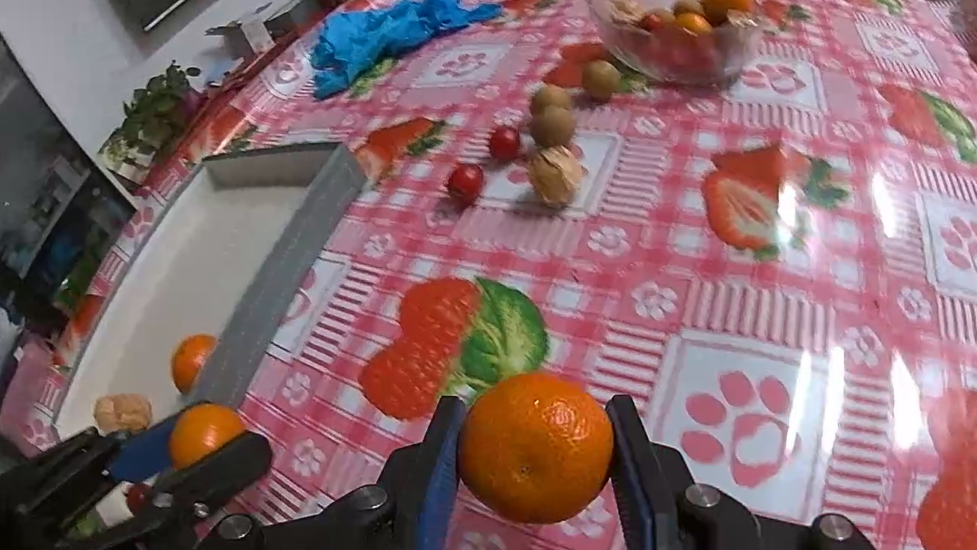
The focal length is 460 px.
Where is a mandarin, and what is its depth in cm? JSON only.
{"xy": [534, 450], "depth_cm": 9.7}
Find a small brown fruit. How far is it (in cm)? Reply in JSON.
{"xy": [601, 78], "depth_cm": 27.1}
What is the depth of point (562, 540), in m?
0.150
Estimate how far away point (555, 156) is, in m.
0.227
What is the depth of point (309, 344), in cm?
22.9
